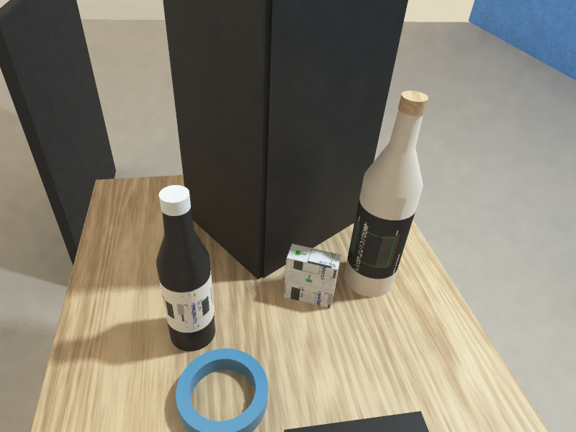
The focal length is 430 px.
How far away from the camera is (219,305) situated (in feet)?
2.025

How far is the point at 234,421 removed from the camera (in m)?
0.466

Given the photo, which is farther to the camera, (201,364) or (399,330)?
(399,330)

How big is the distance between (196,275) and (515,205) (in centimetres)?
212.9

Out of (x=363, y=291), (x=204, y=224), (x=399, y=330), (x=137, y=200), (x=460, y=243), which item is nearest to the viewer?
(x=399, y=330)

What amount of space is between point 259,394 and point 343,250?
30.0 cm

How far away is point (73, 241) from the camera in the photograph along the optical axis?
145.2 cm

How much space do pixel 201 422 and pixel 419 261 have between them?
425 millimetres

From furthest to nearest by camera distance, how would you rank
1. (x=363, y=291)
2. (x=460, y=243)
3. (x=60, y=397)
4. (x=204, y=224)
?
1. (x=460, y=243)
2. (x=204, y=224)
3. (x=363, y=291)
4. (x=60, y=397)

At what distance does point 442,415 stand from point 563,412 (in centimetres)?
113.7

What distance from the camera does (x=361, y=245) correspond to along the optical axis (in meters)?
0.598

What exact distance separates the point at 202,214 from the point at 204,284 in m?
0.241

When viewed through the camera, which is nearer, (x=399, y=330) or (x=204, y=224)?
(x=399, y=330)

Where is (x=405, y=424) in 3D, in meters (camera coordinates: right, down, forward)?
(0.127, 0.224, 0.462)

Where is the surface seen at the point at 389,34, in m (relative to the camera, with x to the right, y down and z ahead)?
(0.135, -0.240, 0.570)

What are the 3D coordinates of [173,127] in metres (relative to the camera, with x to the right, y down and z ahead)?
(-0.696, -0.542, 2.622)

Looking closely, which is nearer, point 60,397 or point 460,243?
point 60,397

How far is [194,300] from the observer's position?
1.635 feet

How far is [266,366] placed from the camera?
21.53 inches

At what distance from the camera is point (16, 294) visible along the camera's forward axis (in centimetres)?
157.6

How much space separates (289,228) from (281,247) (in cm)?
3.3

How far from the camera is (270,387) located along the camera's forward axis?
1.721 ft

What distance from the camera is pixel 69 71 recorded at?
5.065ft
